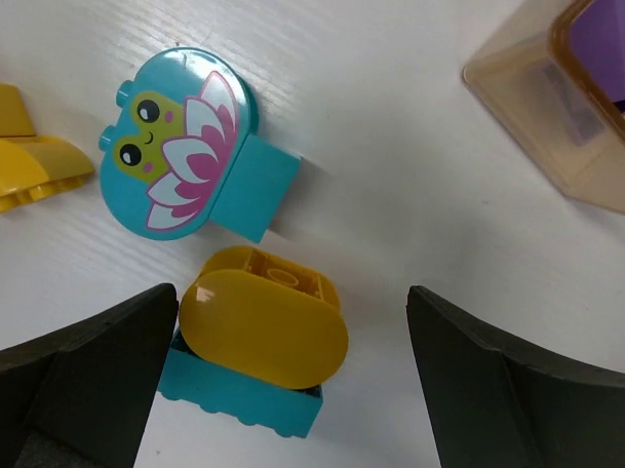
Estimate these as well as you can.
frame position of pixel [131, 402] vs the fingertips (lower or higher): lower
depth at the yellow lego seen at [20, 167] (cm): 13
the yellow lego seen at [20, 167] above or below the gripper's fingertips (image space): above
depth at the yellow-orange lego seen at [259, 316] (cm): 14
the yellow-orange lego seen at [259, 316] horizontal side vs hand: left
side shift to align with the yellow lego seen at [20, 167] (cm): left: 9
